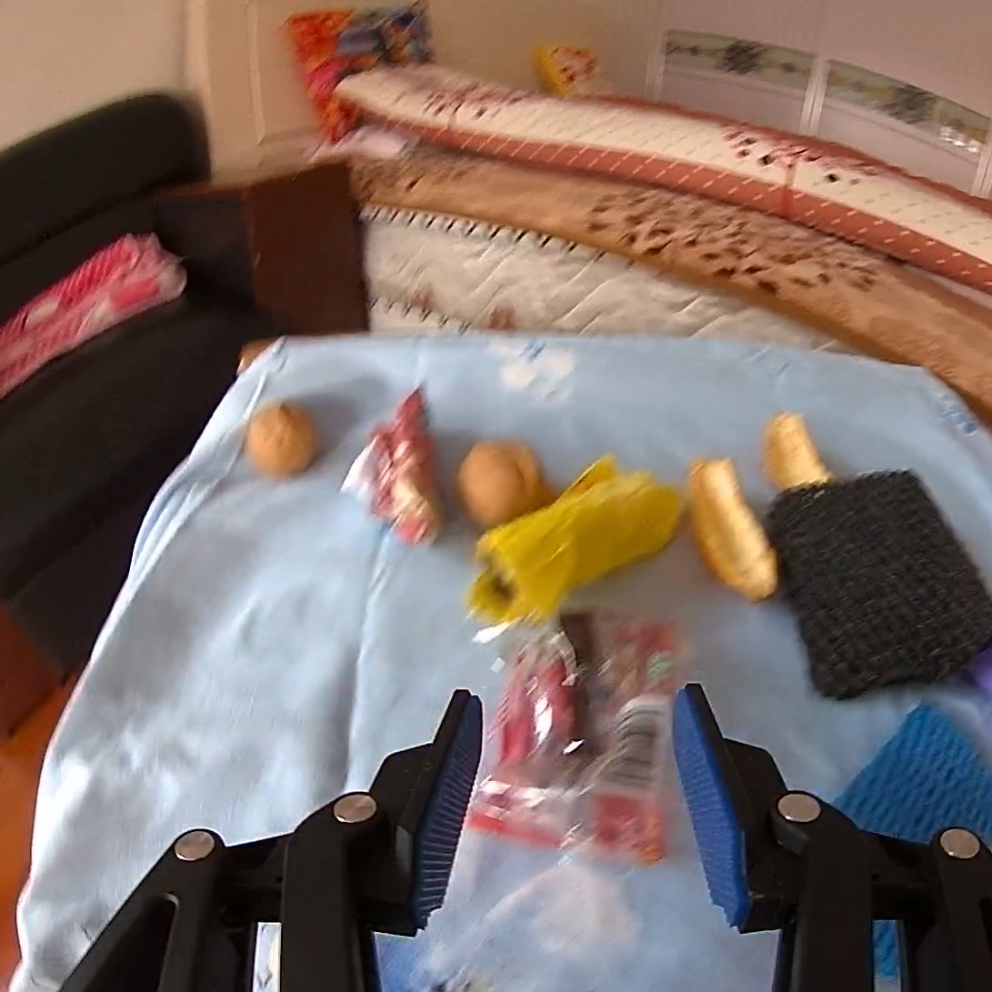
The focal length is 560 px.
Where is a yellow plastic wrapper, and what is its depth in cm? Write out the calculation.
Pixel: (612, 519)
Edges: (546, 506), (594, 580)
Size in pixels = √((594 - 546)² + (580 - 506)²) = 88 px
True size ≈ 2.9 cm
Depth = focal length × true size / size in pixels = 560 × 2.9 / 88 = 18.5 cm
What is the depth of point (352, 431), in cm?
24.9
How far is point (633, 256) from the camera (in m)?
0.551
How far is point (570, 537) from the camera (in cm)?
17.2
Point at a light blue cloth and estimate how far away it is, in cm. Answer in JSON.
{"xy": [279, 642], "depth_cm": 17.0}
